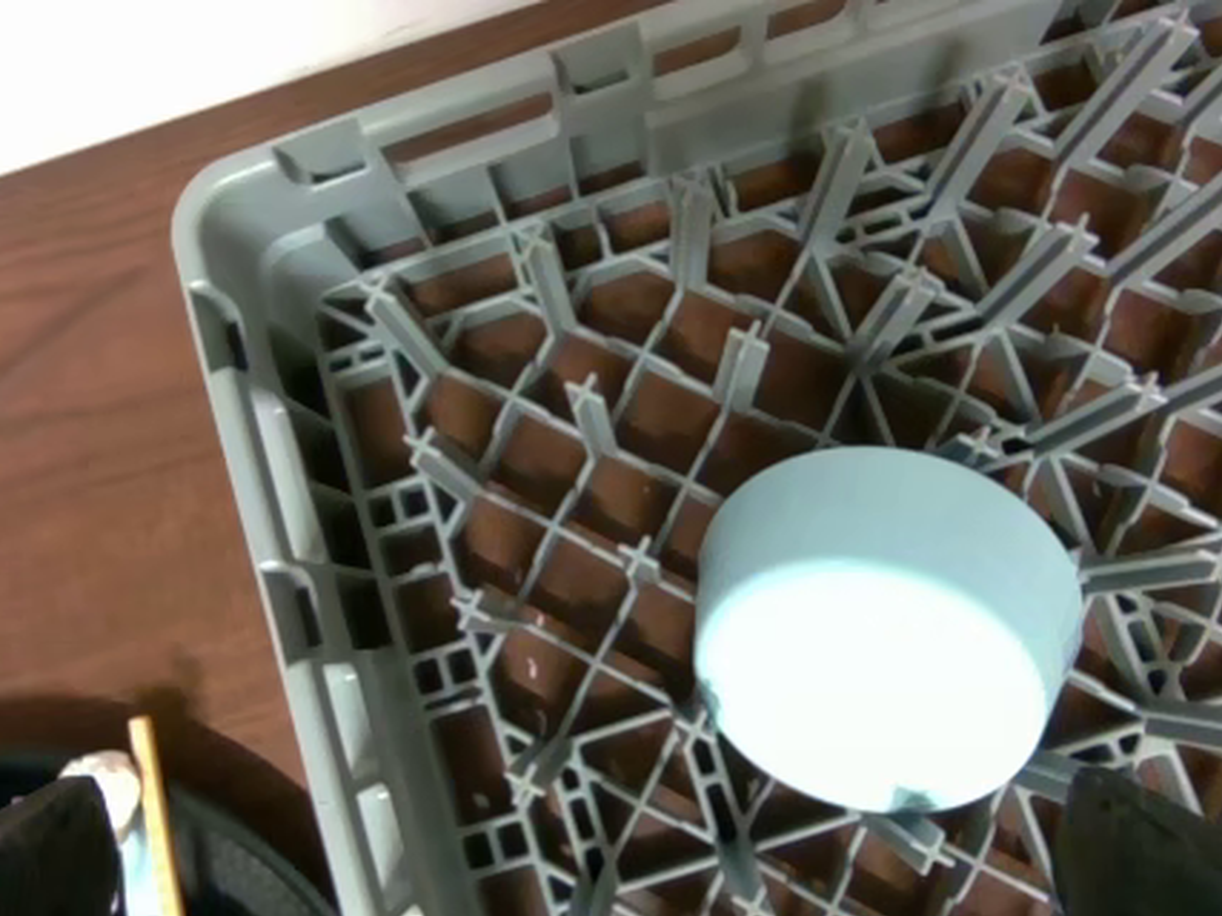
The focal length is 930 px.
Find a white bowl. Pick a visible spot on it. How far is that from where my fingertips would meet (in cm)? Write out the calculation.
Where the fingertips would meet: pixel (582, 852), depth ≈ 9.5 cm
White bowl: pixel (888, 625), depth ≈ 24.8 cm
Forward = object depth − fingertip depth = 24.8 − 9.5 = 15.3 cm
Right of the fingertips ≈ 8.2 cm
Down from the fingertips ≈ -0.4 cm
Straight-line distance = √(forward² + right² + down²) = √(15.3² + 8.2² + (-0.4)²) = 17.4 cm
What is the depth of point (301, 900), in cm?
34.7
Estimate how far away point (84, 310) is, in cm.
40.7
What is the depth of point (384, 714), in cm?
32.1
